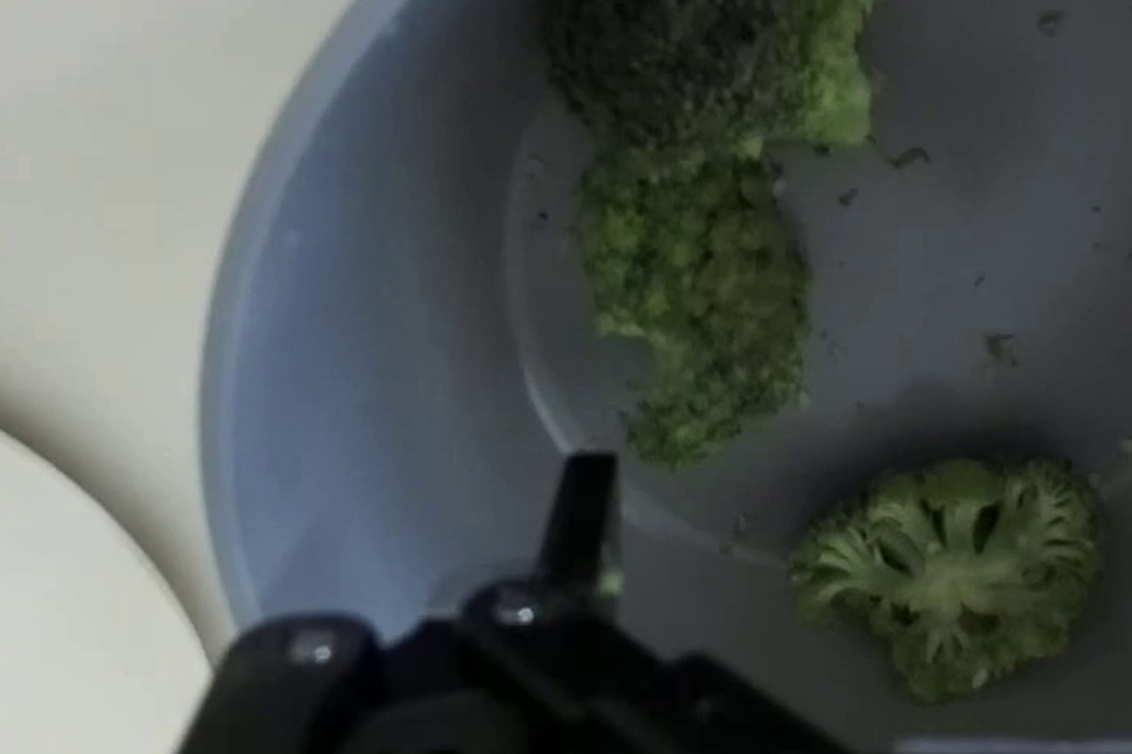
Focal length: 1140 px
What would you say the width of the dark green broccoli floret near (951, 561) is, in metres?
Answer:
Just about 0.066 m.
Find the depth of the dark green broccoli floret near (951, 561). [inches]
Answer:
Around 9.6 in.
